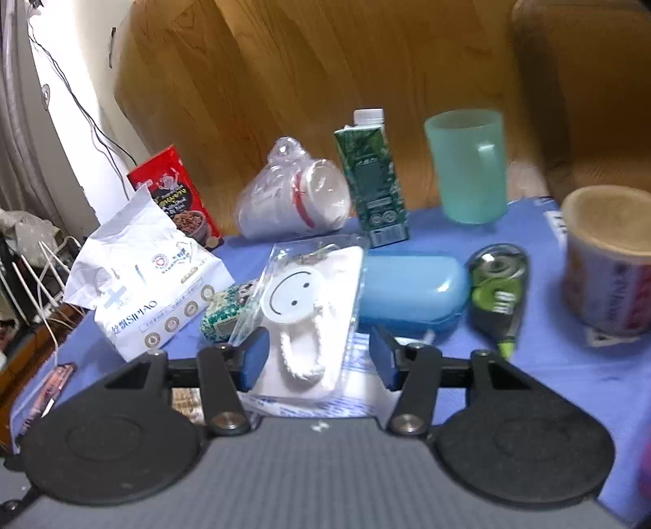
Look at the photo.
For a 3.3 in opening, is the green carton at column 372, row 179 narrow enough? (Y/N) Y
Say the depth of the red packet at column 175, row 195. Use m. ~0.425 m
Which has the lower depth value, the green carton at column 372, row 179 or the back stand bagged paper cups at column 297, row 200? the green carton
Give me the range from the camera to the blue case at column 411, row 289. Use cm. ~16.9 cm
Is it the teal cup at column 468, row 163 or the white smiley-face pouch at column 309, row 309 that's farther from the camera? the teal cup
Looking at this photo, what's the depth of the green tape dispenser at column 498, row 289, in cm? ~15.5 cm
